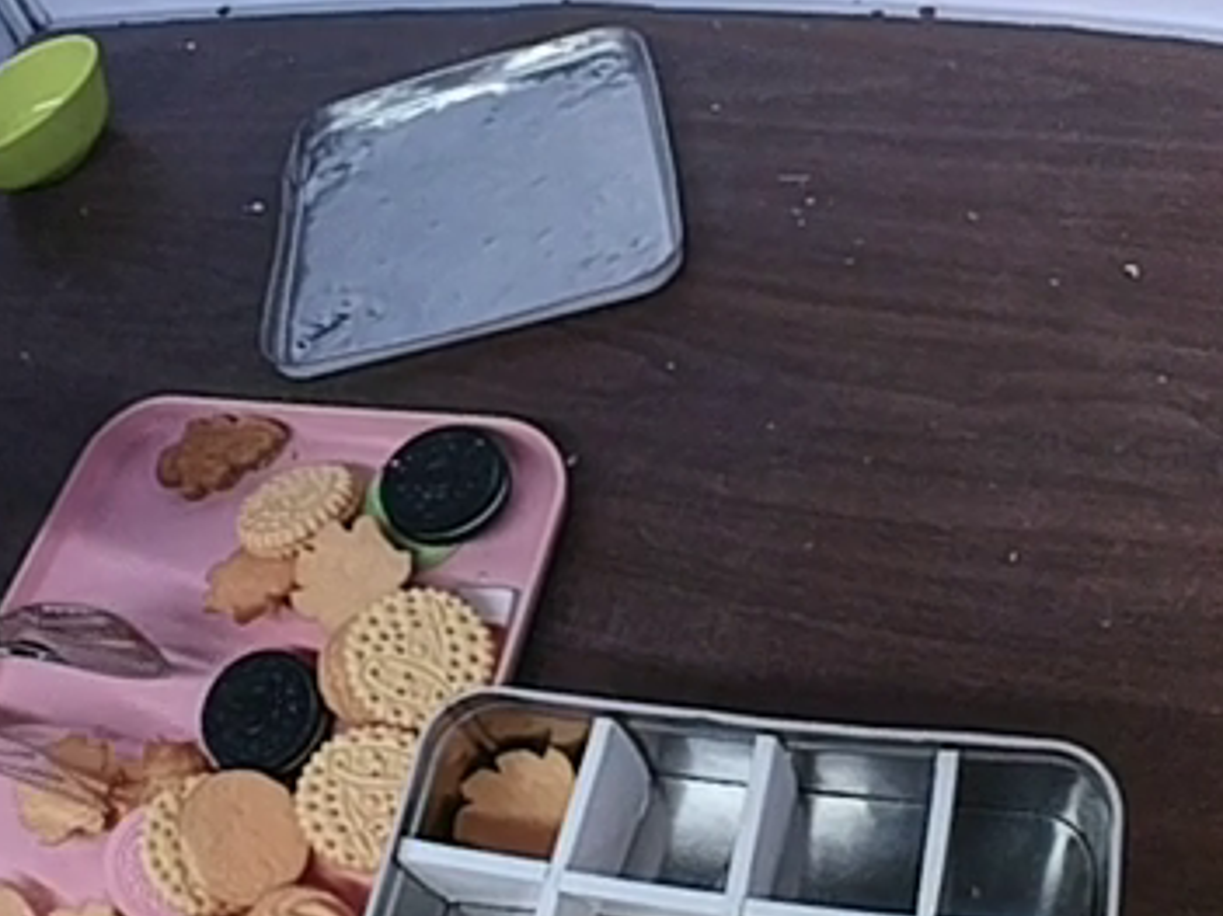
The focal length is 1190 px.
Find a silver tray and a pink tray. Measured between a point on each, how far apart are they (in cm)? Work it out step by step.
Silver tray: at (475, 200), depth ≈ 53.5 cm
Pink tray: at (127, 548), depth ≈ 44.1 cm
Difference in the image plane ≈ 19.8 cm
Depth difference = 53.5 - 44.1 = 9.4 cm
Total distance = sqrt(difference in the image plane^2 + depth difference^2) = sqrt(19.8^2 + 9.4^2) = 21.9 cm
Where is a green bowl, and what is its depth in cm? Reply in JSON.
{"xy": [57, 113], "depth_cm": 61.0}
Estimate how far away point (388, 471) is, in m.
0.41
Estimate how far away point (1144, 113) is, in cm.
47.7
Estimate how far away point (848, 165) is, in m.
0.49
